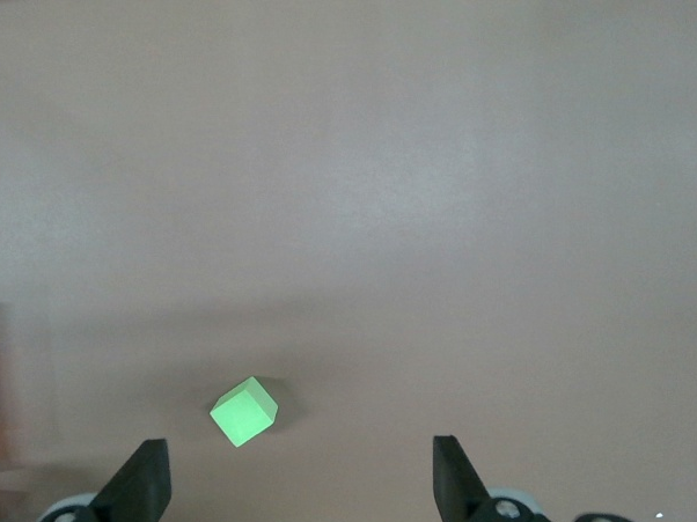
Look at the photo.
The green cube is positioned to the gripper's left.
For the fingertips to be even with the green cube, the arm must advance 40.2 cm.
